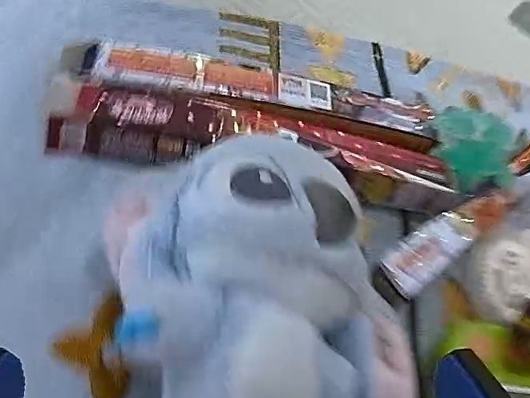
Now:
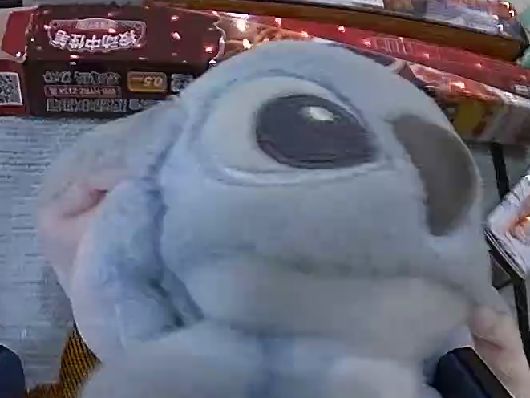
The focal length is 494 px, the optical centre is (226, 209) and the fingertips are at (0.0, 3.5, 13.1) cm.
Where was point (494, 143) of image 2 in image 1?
[402, 209]
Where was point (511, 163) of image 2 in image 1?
[414, 224]
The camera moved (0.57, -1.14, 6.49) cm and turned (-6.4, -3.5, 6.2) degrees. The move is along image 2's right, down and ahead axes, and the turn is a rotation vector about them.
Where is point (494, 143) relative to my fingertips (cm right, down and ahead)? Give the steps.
In image 1: (402, 209)
Lens distortion: too large to triangulate
Depth ≈ 13.8 cm
Right of the camera ≈ 8.4 cm
Down from the camera ≈ -2.1 cm
Offset = (right, down, depth) − fingertips = (8.4, -2.1, 13.8) − (0.0, 3.5, 13.1) = (8.4, -5.6, 0.7) cm
If I closed now, would that point be between the fingertips? no
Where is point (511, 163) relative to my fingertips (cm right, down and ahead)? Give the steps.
In image 1: (414, 224)
Lens distortion: too large to triangulate
Depth ≈ 13.7 cm
Right of the camera ≈ 9.0 cm
Down from the camera ≈ -1.5 cm
Offset = (right, down, depth) − fingertips = (9.0, -1.5, 13.7) − (0.0, 3.5, 13.1) = (9.0, -5.0, 0.6) cm
If I closed now, would that point be between the fingertips? no
